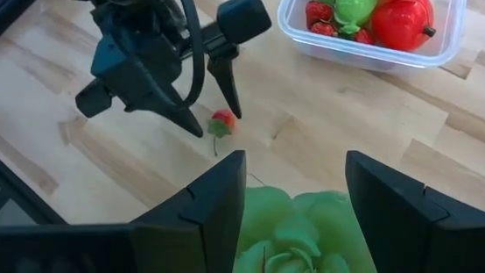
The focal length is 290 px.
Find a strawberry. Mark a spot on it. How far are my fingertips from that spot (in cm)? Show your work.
Where the fingertips would meet: pixel (304, 163), depth ≈ 10.9 cm
Strawberry: pixel (319, 12), depth ≈ 32.1 cm
Forward = object depth - fingertip depth = 32.1 - 10.9 = 21.2 cm
Right of the fingertips ≈ 3.7 cm
Down from the fingertips ≈ -13.2 cm
Total distance = √(forward² + right² + down²) = √(21.2² + 3.7² + (-13.2)²) = 25.2 cm
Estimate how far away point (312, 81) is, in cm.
32.9
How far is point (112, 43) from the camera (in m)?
0.183
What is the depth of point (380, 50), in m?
0.258
